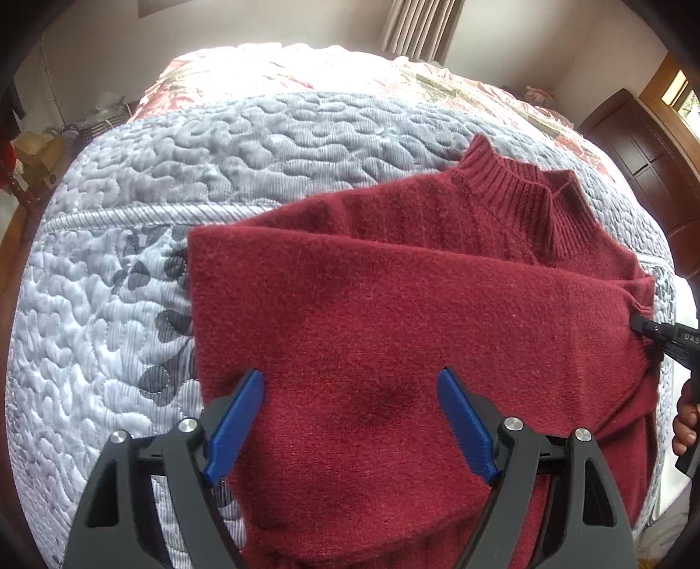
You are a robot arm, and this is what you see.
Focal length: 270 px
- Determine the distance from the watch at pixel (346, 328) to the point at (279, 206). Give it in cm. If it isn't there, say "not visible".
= not visible
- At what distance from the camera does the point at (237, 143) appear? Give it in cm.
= 16.1
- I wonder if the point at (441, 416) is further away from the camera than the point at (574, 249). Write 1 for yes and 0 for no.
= 0
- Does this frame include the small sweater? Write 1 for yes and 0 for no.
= 1
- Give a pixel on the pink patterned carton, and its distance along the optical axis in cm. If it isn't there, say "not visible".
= not visible
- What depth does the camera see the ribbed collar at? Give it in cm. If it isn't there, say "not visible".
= 16.8
